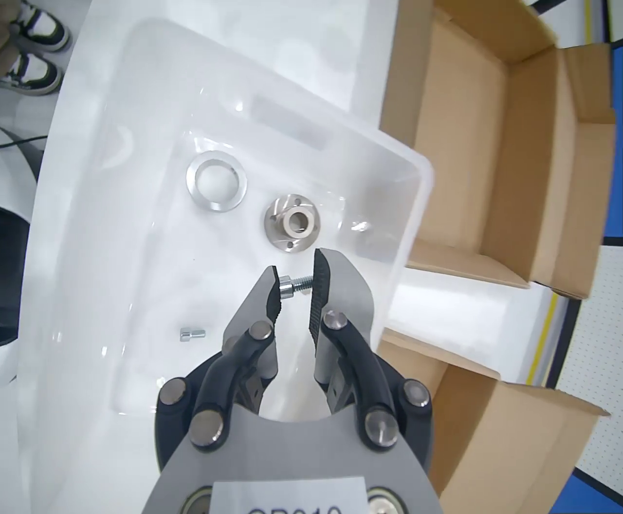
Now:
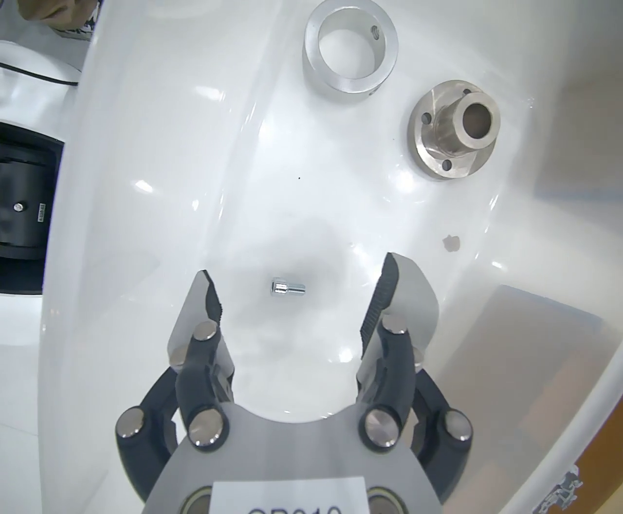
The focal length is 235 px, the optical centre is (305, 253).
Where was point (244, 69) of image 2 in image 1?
[146, 196]
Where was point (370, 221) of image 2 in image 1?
[247, 283]
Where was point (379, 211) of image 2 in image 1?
[253, 276]
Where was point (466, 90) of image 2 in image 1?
[297, 199]
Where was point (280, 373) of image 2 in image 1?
hidden
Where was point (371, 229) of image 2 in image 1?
[248, 288]
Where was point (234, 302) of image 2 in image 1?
[152, 353]
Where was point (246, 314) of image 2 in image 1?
[162, 360]
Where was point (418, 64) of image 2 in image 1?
[267, 183]
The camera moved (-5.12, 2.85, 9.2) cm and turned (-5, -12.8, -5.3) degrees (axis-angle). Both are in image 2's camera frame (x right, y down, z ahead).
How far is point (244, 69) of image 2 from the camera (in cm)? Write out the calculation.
In image 1: (146, 196)
Lens distortion: too large to triangulate
Estimated depth ≈ 13.3 cm
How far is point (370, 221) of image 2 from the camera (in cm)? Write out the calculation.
In image 1: (247, 283)
Lens distortion: small
Without the rotation = (247, 283) rotated by (5, 12.8, 5.3) degrees = (299, 259)
Disparity in x = 299 - 370 = -71 px
Pixels from centre = 299 - 305 = -6 px
Depth = (focal length × move right - pixels from centre × move ahead) / disparity = (235 × (-5.12) - (-6) × 9.2) / (-71) = (-1203.2 - (-55.2)) / (-71) = -1148 / (-71) = 16.2 cm
